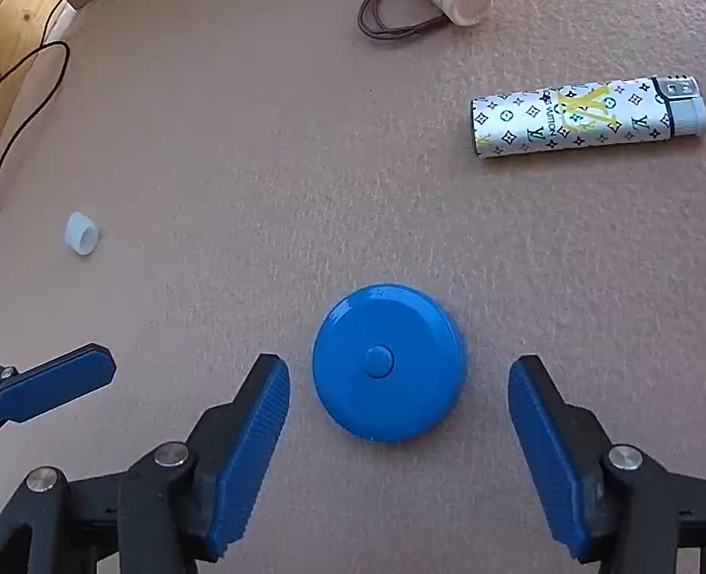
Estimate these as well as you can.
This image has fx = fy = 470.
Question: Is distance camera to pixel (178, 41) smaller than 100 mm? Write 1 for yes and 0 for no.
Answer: 0

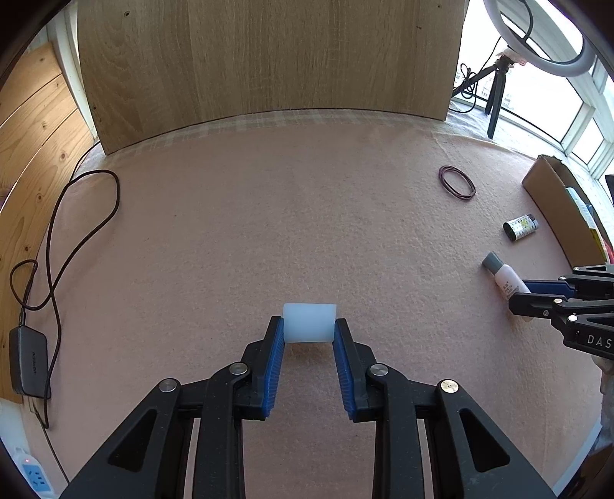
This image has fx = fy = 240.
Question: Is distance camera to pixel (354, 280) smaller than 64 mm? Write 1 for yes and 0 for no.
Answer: 0

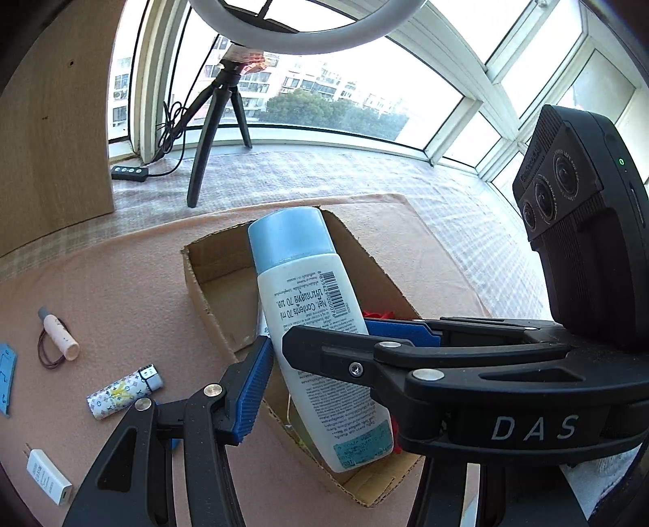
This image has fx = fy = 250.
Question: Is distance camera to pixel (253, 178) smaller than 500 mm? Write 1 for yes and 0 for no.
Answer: 1

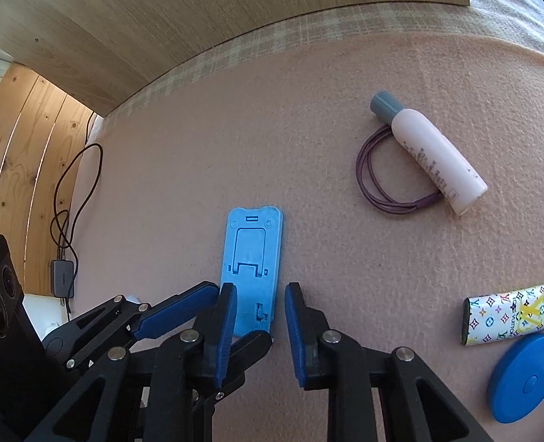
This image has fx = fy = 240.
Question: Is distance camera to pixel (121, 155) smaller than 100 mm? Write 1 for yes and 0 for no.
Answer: 0

